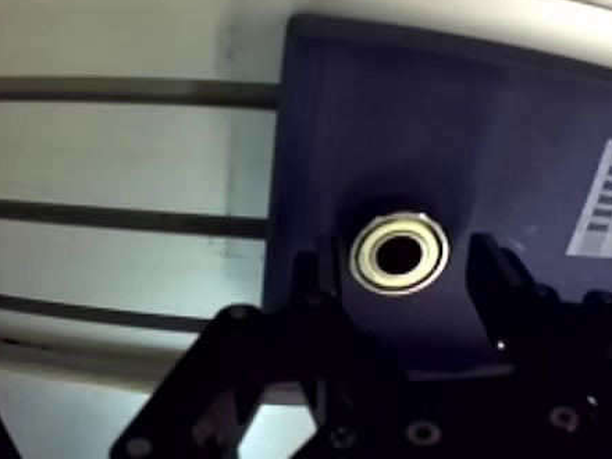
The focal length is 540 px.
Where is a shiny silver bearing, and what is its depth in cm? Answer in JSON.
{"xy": [401, 249], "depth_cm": 18.0}
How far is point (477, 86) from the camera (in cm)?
16.2
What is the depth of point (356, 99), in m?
0.163
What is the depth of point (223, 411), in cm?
10.5
